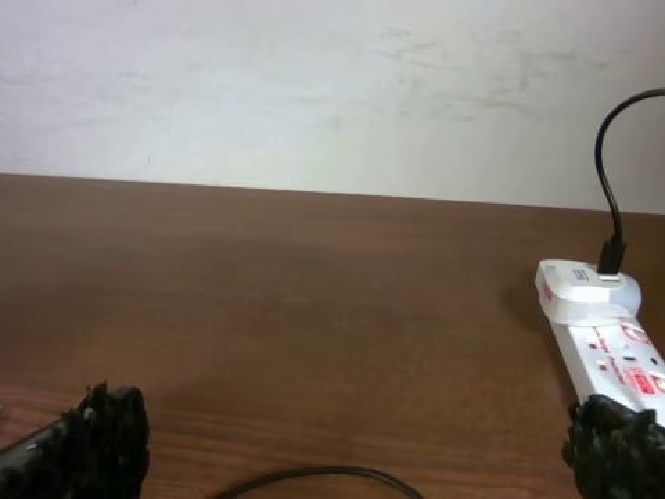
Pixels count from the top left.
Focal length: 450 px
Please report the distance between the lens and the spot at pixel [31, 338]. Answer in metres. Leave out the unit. 0.375
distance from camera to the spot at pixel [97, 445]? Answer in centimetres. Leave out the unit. 8.1
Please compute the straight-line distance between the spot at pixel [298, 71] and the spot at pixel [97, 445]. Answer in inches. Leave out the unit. 21.4
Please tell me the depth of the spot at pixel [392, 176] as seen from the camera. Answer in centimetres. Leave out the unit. 61.0
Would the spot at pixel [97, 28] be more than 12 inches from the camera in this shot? yes
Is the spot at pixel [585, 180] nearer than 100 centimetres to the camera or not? yes
